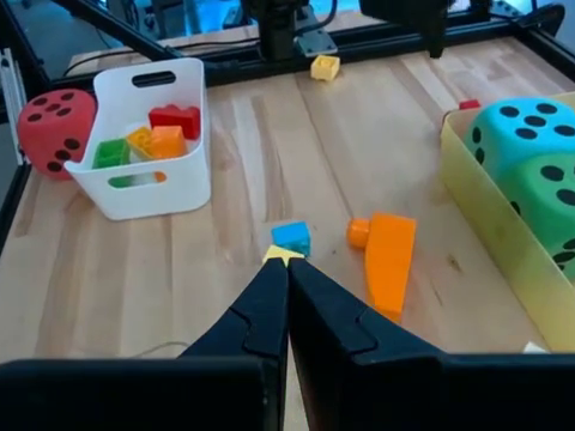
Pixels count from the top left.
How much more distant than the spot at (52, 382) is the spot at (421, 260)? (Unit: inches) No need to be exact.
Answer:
~13 inches
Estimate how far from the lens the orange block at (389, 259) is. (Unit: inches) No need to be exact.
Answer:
~13 inches
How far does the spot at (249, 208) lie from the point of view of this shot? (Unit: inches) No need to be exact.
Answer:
~16 inches
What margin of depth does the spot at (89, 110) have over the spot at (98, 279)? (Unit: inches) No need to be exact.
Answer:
~3 inches
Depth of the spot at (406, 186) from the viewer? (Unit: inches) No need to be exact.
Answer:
~17 inches
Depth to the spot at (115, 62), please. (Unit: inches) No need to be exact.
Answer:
~25 inches
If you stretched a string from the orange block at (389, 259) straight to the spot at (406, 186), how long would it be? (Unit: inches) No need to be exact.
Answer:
~5 inches
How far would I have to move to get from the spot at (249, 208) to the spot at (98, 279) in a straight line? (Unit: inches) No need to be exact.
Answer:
~7 inches
